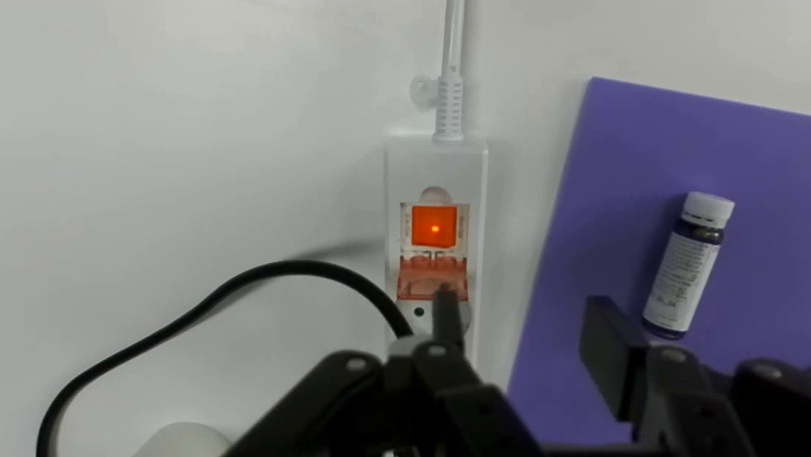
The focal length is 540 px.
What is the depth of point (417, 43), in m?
0.269
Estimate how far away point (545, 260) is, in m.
0.307
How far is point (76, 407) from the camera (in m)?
0.347
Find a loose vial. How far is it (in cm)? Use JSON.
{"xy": [682, 275], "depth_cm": 28.5}
